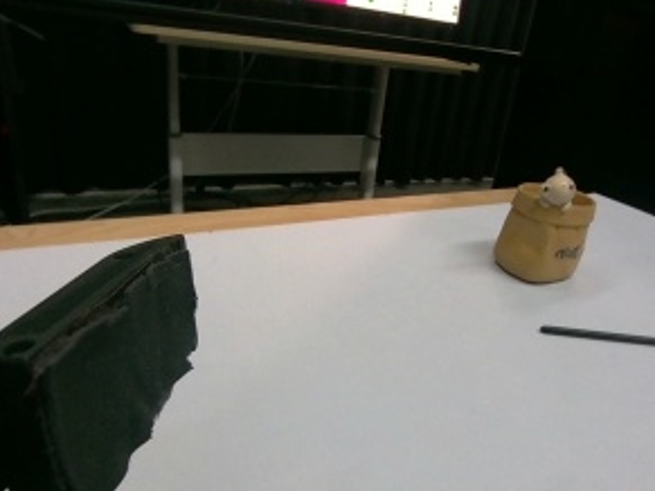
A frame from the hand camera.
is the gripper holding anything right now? no, it doesn't look like it's holding or touching anything.
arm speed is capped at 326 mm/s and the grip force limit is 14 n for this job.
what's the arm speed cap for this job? 326 mm/s
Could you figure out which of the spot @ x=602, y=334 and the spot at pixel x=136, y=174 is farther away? The spot at pixel x=136, y=174 is further.
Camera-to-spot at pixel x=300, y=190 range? Around 2.40 m.
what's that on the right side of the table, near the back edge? a tan sack-shaped pot with a little figure on top
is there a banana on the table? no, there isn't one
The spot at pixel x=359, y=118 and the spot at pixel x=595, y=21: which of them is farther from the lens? I'd go with the spot at pixel x=359, y=118.
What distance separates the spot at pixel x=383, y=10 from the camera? Depth: 2.14 m.
